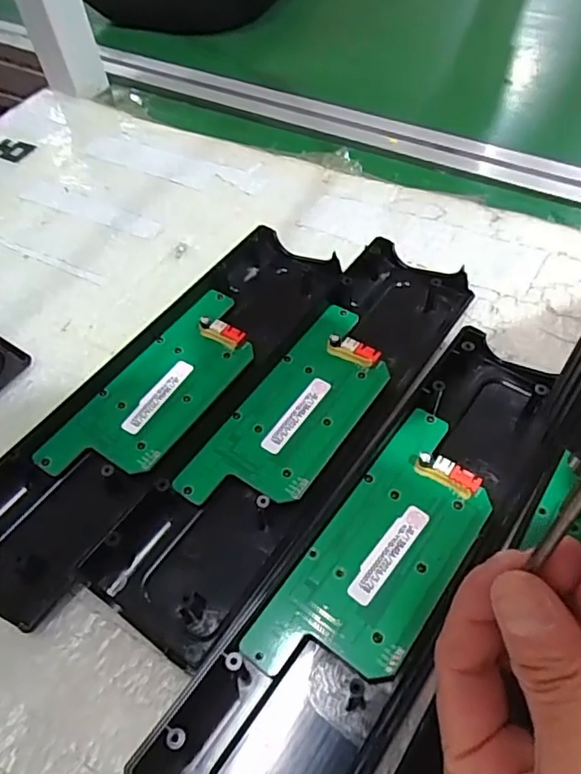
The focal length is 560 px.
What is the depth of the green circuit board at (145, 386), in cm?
30.0
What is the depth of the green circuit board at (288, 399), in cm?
28.6
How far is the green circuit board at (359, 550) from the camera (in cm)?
24.3
